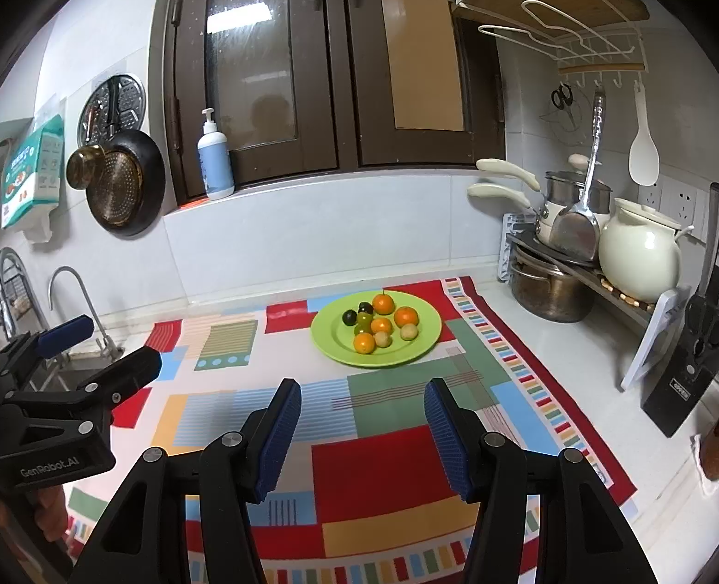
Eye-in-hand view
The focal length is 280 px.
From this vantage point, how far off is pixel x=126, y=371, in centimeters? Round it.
About 10 cm.
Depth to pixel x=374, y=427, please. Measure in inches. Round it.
About 12 in.
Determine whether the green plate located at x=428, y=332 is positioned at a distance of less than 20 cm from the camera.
Nope.
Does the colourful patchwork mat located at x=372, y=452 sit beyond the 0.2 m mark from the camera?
Yep.
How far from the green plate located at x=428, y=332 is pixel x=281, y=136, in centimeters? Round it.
About 48 cm.
